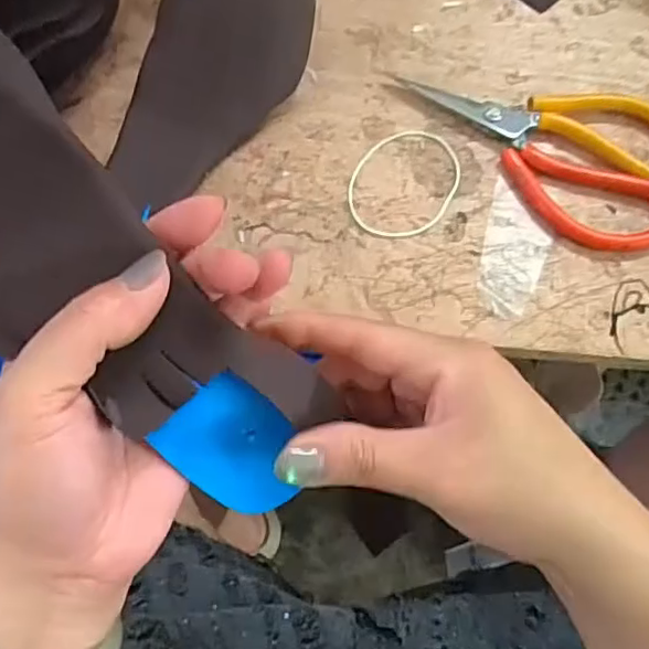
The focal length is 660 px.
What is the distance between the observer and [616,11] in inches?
17.87

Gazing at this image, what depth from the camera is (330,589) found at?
98.7cm

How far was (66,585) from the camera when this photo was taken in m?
0.218

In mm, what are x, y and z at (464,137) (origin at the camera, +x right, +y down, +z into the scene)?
(87, -117, 413)

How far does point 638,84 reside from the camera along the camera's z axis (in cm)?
42.9

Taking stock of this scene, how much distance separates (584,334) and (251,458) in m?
0.203

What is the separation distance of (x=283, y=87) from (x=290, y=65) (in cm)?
1.4

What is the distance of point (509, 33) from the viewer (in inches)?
17.68

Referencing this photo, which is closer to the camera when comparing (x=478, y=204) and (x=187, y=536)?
(x=478, y=204)

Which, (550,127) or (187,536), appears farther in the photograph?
(187,536)

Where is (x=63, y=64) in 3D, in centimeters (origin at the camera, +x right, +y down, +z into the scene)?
(-15.5, -15.4, 39.2)

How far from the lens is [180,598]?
0.445m

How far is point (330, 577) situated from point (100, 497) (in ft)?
2.758

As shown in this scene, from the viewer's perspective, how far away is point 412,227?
0.388m

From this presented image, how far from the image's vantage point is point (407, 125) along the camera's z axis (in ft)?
1.376

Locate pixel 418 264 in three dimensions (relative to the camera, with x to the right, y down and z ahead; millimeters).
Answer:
(54, -34, 378)

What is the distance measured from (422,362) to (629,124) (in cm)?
27.5

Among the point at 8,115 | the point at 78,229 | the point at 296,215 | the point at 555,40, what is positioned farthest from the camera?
the point at 555,40

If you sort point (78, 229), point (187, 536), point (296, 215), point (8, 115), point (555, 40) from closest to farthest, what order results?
point (8, 115) < point (78, 229) < point (296, 215) < point (555, 40) < point (187, 536)

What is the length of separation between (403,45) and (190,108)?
0.496 feet

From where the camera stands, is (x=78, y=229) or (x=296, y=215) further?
(x=296, y=215)

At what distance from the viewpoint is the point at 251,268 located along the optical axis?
8.61 inches

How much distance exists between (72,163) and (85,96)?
243mm
